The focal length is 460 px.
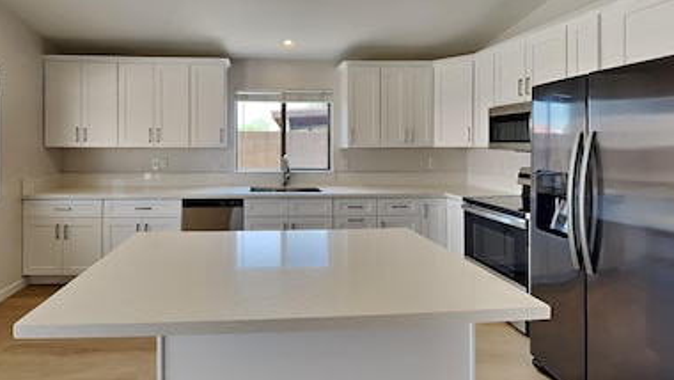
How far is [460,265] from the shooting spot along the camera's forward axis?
163 centimetres

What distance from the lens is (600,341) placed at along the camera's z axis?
2.26 metres

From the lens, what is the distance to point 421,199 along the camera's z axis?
14.1 ft

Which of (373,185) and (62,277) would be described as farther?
(373,185)

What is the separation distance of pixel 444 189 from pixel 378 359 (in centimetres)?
331

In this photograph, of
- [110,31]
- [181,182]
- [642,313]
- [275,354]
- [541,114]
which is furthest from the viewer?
[181,182]

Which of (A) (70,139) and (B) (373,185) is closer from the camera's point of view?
(A) (70,139)

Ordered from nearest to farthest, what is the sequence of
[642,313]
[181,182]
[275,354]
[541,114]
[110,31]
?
[275,354]
[642,313]
[541,114]
[110,31]
[181,182]

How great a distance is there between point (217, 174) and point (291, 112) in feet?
3.33

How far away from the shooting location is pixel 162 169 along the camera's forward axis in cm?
445

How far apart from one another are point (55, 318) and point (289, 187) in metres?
3.71

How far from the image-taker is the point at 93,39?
12.9 ft

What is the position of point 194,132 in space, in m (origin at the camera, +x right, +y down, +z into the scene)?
(-1.38, -0.56, 4.22)

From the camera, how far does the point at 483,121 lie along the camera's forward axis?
416 centimetres

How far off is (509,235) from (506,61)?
1.45m

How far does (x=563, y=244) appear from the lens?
2434mm

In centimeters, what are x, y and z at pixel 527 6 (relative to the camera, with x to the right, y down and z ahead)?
(151, -150, 387)

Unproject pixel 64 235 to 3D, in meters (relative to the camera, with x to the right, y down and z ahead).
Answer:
(-2.38, 0.39, 3.74)

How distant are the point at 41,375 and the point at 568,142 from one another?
3.01 meters

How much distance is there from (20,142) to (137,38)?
1.36m

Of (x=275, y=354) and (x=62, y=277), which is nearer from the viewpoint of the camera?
(x=275, y=354)

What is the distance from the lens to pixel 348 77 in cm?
445

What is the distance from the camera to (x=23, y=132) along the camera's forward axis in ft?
11.8
